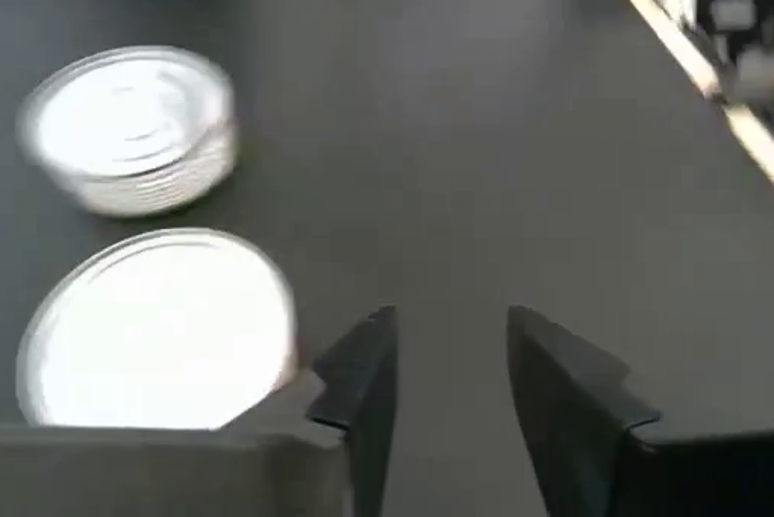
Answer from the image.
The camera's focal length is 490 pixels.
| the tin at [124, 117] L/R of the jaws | Left. |
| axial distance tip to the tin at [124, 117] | 5.3 in. |
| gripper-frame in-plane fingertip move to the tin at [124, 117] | Left by 5.5 in / up by 1.4 in. |
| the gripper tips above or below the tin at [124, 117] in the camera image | Below. |
